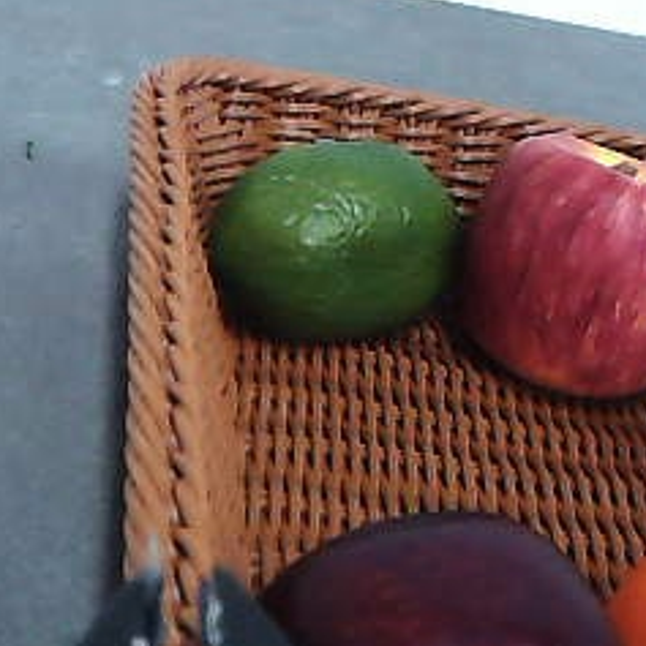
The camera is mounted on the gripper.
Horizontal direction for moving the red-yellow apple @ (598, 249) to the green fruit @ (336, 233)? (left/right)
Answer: left
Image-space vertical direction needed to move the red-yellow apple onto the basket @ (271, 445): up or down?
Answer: down
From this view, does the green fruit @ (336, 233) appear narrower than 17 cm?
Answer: Yes.
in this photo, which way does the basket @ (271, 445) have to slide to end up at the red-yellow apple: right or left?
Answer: right
